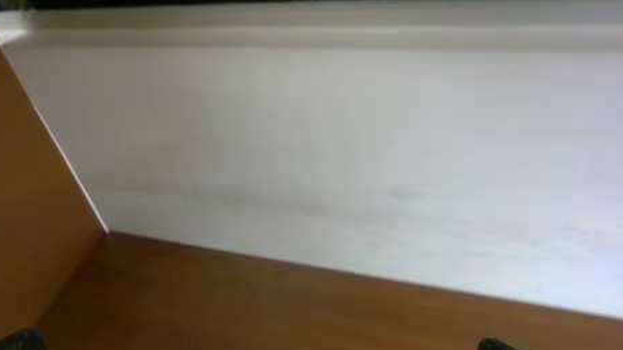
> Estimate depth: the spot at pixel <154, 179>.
The camera is 26.4 inches from the spot at pixel <154, 179>.
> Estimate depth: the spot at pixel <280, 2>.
The camera is 20.4 inches from the spot at pixel <280, 2>.
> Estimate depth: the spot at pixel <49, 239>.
The camera is 25.8 inches from the spot at pixel <49, 239>.
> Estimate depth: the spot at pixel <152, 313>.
The camera is 25.4 inches from the spot at pixel <152, 313>.
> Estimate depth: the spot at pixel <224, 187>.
The camera is 25.3 inches from the spot at pixel <224, 187>.
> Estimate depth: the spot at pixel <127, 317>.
The camera is 25.3 inches from the spot at pixel <127, 317>.
